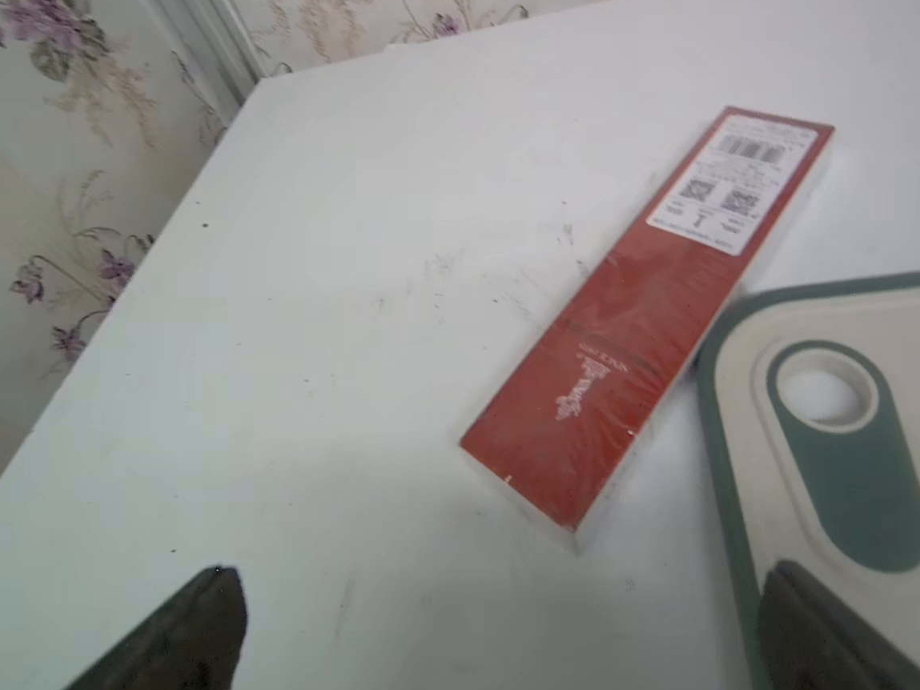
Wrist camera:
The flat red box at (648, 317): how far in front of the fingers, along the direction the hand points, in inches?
Around 4.5 in forward.

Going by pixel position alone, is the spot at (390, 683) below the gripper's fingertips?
Yes.

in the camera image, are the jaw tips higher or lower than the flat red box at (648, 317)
In the camera image, the jaw tips appear lower than the flat red box at (648, 317).

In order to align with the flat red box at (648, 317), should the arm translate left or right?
Right.

